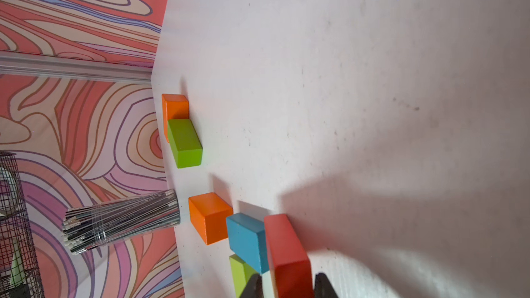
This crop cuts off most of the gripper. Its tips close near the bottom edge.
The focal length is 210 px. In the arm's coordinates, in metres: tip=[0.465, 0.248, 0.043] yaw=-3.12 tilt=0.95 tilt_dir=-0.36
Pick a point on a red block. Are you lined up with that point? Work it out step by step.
Red block: pixel (286, 254)
Spot straight below the gripper: (291, 284)
Error right in the picture: about -0.002 m
Error up in the picture: about 0.013 m
Picture right, in the arm's axes = (cos(yaw), sin(yaw)) = (cos(-3.12), sin(-3.12)) = (-1.000, -0.022)
Picture up, in the arm's axes = (-sin(yaw), cos(yaw)) = (0.022, -1.000)
Move = error right * picture right + error up * picture up = -0.002 * (-1.000, -0.022) + 0.013 * (0.022, -1.000) = (0.002, -0.013) m
New position = tip + move = (0.465, 0.248) + (0.002, -0.013) = (0.467, 0.235) m
Length of the move = sqrt(0.002^2 + (-0.013)^2) = 0.013 m
Lined up (within 0.02 m)? 0.013 < 0.02, so yes
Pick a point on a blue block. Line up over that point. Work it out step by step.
Blue block: pixel (244, 228)
Spot straight below the gripper: (291, 284)
Error right in the picture: about -0.075 m
Error up in the picture: about -0.005 m, ignoring height (the point only appears above the landing spot because of the viewpoint)
Picture right, in the arm's axes = (cos(yaw), sin(yaw)) = (cos(-3.12), sin(-3.12)) = (-1.000, -0.022)
Picture up, in the arm's axes = (-sin(yaw), cos(yaw)) = (0.022, -1.000)
Move = error right * picture right + error up * picture up = -0.075 * (-1.000, -0.022) + (-0.005) * (0.022, -1.000) = (0.075, 0.007) m
New position = tip + move = (0.465, 0.248) + (0.075, 0.007) = (0.540, 0.255) m
Length of the move = sqrt(0.075^2 + 0.007^2) = 0.075 m
Lined up before moving (within 0.02 m)? 0.075 >= 0.02, so no
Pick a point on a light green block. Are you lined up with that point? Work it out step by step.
Light green block: pixel (186, 147)
Spot straight below the gripper: (291, 284)
Error right in the picture: about -0.222 m
Error up in the picture: about 0.044 m
Picture right, in the arm's axes = (cos(yaw), sin(yaw)) = (cos(-3.12), sin(-3.12)) = (-1.000, -0.022)
Picture up, in the arm's axes = (-sin(yaw), cos(yaw)) = (0.022, -1.000)
Move = error right * picture right + error up * picture up = -0.222 * (-1.000, -0.022) + 0.044 * (0.022, -1.000) = (0.223, -0.039) m
New position = tip + move = (0.465, 0.248) + (0.223, -0.039) = (0.688, 0.209) m
Length of the move = sqrt(0.223^2 + (-0.039)^2) = 0.226 m
Lined up (within 0.02 m)? 0.226 >= 0.02, so no
